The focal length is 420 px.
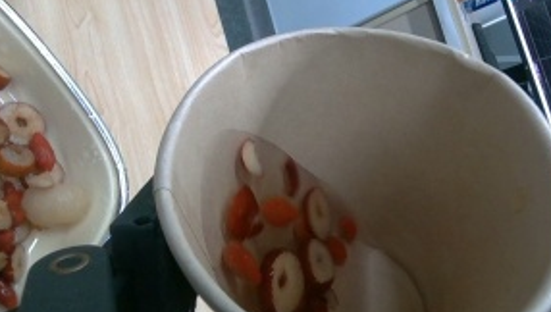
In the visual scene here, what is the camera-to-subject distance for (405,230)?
13.9 centimetres

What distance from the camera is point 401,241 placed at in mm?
142

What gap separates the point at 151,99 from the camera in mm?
386

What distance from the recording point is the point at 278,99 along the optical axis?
113 mm

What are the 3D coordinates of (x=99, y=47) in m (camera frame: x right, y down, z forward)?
(-0.146, -0.091, 0.357)

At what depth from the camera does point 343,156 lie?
135 millimetres

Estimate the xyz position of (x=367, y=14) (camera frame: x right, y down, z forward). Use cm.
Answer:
(32.6, -50.2, 145.4)

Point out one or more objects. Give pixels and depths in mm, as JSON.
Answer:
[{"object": "cup", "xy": [438, 139], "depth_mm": 109}]

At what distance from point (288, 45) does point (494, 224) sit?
6.2 centimetres

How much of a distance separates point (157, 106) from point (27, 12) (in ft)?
0.39

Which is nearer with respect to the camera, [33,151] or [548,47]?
[33,151]

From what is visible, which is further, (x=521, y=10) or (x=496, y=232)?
(x=521, y=10)

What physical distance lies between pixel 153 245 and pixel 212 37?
43.9cm

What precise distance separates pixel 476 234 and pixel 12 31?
0.18 m

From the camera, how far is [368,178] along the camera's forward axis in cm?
13.9

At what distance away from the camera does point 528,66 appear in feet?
5.23

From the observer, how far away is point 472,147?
0.313 ft
